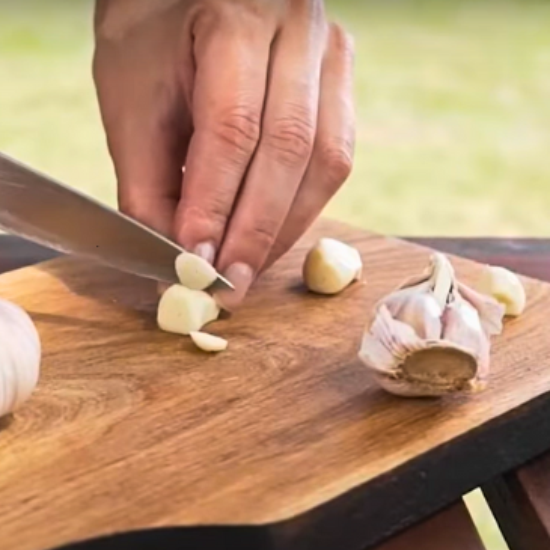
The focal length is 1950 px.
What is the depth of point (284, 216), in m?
0.71
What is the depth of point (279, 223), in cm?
70.6
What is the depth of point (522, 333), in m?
0.68
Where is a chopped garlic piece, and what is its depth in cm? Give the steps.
Position in the image: (186, 309)
Edges: (158, 312), (219, 306)
Size in pixels = sqrt((219 - 158)^2 + (312 - 306)^2) = 61 px
True size: about 2.1 cm
Distance = focal length * true size / size in pixels = 1950 * 2.1 / 61 = 67.1 cm
